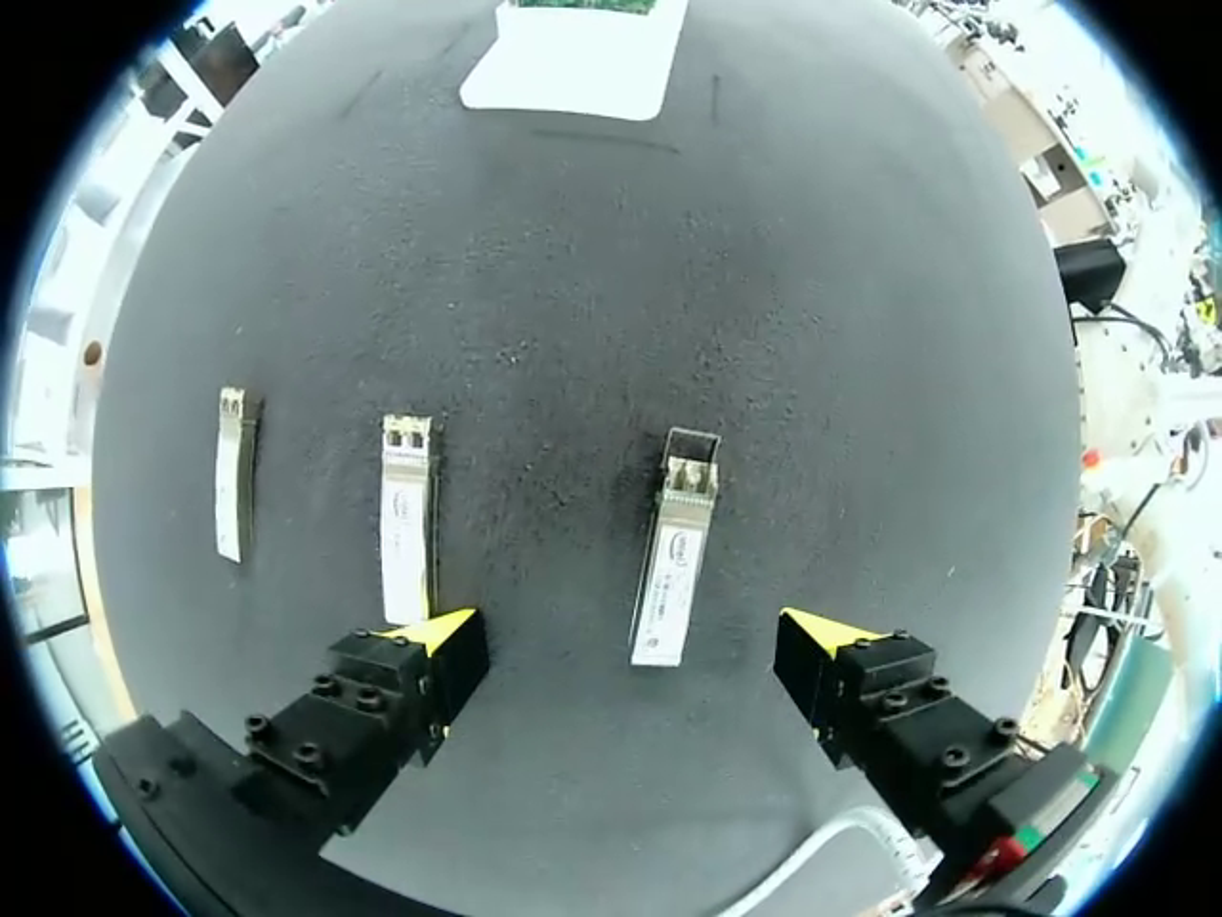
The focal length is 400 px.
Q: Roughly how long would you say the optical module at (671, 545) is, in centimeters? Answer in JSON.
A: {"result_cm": 6.5}
